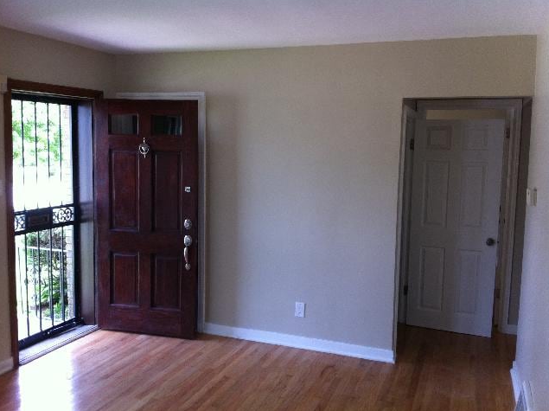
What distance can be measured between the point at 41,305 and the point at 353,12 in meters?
3.25

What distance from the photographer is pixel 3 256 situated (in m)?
3.49

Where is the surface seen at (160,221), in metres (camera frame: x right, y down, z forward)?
(-0.93, 0.13, 4.21)

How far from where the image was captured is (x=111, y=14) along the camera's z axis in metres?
3.01

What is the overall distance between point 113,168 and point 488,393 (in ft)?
10.6

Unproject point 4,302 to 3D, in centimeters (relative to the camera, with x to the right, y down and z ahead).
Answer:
(-184, 66, 352)

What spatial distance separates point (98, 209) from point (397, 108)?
2.52m

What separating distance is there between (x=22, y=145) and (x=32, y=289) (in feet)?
3.72

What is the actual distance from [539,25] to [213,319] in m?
3.20

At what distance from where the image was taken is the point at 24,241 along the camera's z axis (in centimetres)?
393

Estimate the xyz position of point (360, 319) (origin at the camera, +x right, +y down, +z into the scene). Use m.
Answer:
(0.65, 0.87, 3.95)

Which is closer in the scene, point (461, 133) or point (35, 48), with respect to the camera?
point (35, 48)

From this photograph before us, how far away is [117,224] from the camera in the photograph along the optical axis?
4.29 meters

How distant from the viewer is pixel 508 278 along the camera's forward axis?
14.6 feet

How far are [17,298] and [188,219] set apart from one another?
143 centimetres

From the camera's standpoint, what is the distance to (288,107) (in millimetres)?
3966

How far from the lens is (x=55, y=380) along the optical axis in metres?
3.44

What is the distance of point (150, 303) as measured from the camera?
169 inches

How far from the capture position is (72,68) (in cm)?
400
